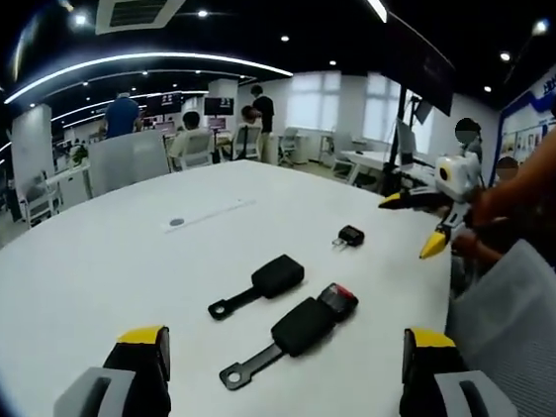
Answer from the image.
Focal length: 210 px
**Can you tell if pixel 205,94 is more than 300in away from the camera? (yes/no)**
no

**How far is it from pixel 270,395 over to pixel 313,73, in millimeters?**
5259mm

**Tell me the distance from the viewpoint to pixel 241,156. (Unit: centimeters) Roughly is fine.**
274cm

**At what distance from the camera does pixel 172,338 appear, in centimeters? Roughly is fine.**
21cm

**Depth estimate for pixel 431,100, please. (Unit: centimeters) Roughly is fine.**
72cm

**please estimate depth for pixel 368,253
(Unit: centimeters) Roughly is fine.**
41cm

